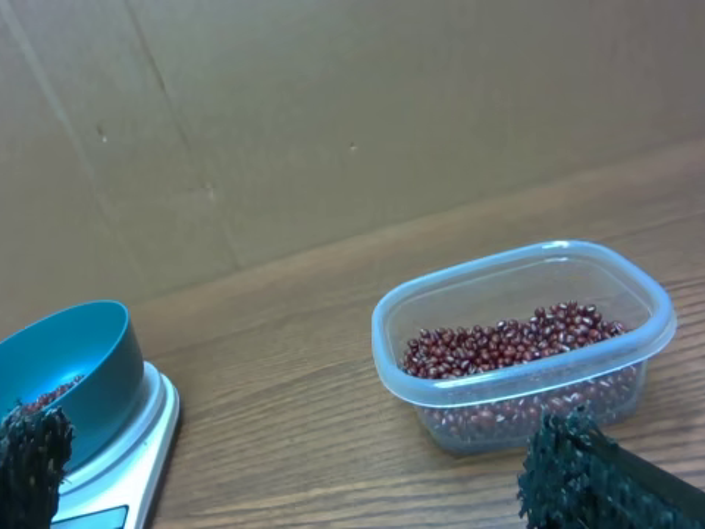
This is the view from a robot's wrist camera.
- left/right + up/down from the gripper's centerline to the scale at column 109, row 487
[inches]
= 5.4 left, 8.4 down
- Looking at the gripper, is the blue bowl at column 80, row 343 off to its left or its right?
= left
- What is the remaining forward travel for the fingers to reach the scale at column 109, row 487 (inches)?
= 6.6
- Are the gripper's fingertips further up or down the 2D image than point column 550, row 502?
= up
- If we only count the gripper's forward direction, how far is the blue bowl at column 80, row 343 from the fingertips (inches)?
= 11.6
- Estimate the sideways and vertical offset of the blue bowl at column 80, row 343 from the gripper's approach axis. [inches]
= 8.2 left, 7.1 down
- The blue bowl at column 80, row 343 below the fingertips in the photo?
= no
